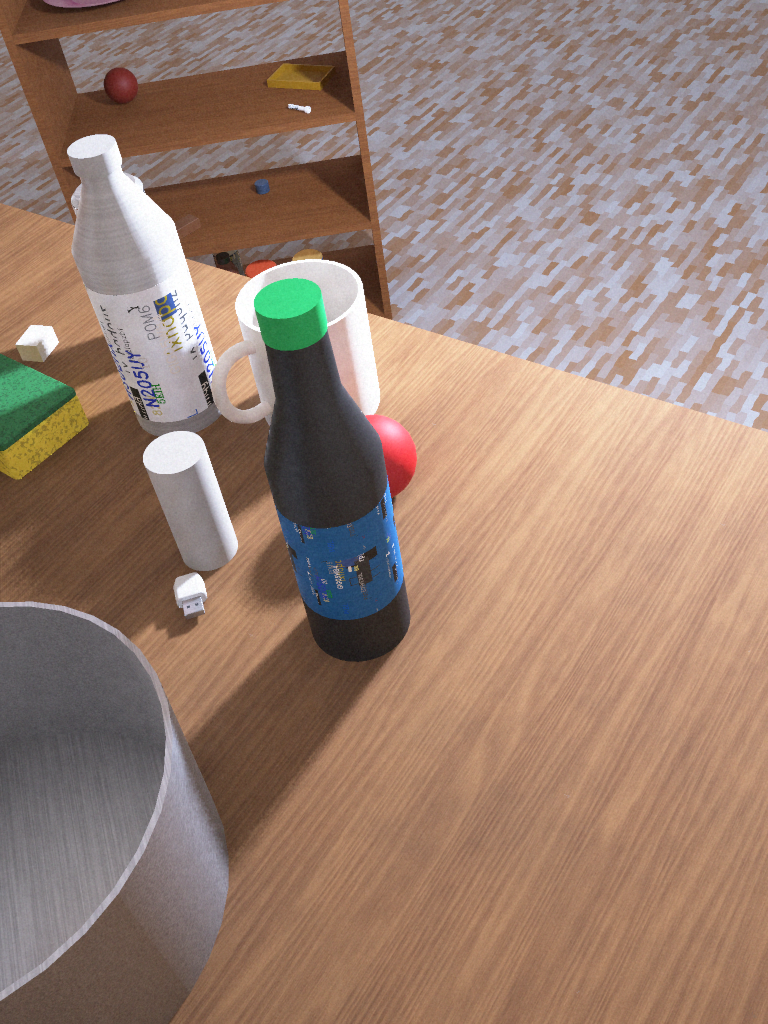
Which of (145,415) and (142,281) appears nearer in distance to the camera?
(142,281)

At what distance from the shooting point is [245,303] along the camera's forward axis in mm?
698

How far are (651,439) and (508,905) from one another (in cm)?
33.3

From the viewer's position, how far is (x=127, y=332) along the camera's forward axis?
0.675 meters

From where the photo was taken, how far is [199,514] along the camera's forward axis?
613mm

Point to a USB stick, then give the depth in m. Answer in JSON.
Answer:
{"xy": [190, 594], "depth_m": 0.623}

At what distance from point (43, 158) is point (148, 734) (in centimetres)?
282.3

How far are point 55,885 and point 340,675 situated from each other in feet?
0.602

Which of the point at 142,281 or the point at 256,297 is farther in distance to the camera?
the point at 142,281

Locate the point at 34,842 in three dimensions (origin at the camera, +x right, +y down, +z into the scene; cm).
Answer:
(-18.2, 17.2, 52.7)

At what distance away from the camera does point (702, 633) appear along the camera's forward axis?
0.570 m

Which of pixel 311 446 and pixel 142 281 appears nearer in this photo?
pixel 311 446

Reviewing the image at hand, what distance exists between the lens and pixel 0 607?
49.3 cm

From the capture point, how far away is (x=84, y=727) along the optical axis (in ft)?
1.859

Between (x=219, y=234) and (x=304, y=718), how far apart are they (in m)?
1.687

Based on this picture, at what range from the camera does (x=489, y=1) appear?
11.063 feet

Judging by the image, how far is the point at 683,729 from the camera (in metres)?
0.531

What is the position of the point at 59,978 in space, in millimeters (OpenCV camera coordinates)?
(-121, 174, 378)

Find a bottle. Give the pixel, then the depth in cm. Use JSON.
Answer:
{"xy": [141, 293], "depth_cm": 65.4}
